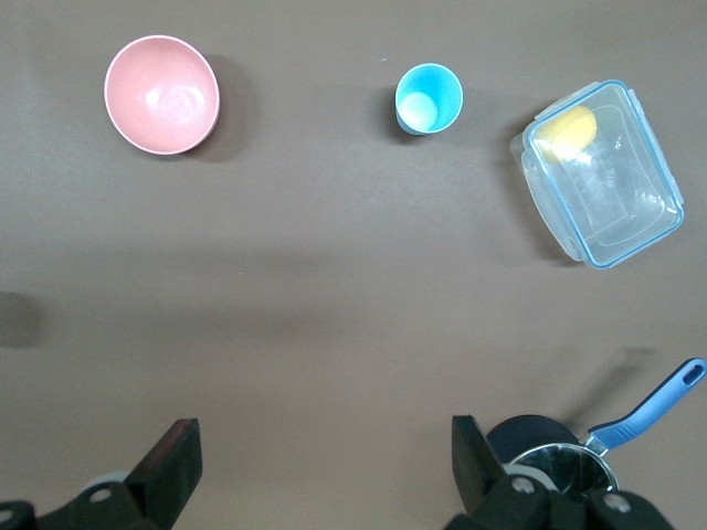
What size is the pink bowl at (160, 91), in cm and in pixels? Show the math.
Real size ≈ 13.4 cm
Edge pixels: (122, 134), (201, 56)
Size in the image = √((201 - 122)² + (134 - 56)²) = 111 px
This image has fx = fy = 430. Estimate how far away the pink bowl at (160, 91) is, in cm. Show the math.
Distance = focal length × real size / size in the image = 430 × 13.4 / 111 = 51.9 cm
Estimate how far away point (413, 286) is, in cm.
59.3
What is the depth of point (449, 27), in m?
0.545
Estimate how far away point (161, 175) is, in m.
0.565
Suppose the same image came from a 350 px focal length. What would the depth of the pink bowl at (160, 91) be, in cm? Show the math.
Distance = focal length × real size / size in the image = 350 × 13.4 / 111 = 42.3 cm
